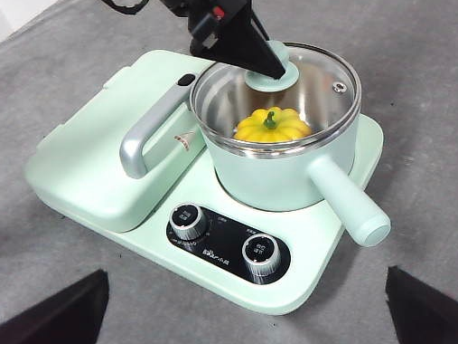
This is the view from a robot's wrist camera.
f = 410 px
**Is the yellow pumpkin seen at (272, 127) less than 0.2 m from where the fingers end? (yes/no)**
no

**how much to nudge the hand left or right for the steamer seen at (266, 181)**
right by 0.018 m

**find the forward offset of the steamer seen at (266, 181) from the fingertips along the gripper's pointing direction**
around 0.239 m

